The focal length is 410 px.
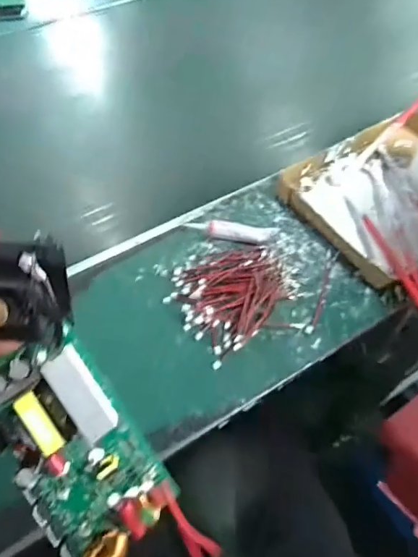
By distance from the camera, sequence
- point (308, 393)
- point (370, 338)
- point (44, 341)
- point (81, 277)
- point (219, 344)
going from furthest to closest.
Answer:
point (308, 393) → point (370, 338) → point (81, 277) → point (219, 344) → point (44, 341)

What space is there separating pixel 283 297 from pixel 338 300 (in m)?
0.073

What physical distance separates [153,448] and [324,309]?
0.269m

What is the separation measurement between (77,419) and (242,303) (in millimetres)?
265

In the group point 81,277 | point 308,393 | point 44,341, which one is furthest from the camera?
point 308,393

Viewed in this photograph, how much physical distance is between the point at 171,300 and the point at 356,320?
0.239 meters

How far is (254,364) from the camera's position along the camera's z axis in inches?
19.86

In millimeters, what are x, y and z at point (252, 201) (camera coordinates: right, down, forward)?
(69, -126, 648)

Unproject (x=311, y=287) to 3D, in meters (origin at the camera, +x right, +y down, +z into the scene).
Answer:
(0.136, 0.010, 0.558)

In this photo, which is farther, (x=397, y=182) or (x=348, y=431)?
(x=348, y=431)

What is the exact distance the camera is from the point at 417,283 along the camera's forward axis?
51.9cm

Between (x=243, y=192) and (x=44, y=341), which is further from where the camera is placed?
(x=243, y=192)

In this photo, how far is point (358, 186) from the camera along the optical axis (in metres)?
0.662

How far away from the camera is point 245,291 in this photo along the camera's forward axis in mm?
533

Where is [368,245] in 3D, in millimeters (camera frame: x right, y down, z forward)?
(224, -49, 584)

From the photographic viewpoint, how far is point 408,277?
525 millimetres

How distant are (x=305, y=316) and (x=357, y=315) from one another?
0.068 meters

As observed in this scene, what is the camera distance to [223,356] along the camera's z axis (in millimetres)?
506

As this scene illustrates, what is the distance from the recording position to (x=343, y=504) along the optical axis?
1.102 metres

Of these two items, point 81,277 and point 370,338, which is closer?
point 81,277

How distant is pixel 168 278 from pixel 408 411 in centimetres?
74.9

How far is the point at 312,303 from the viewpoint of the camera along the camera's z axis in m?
0.546

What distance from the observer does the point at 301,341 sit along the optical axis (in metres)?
0.522
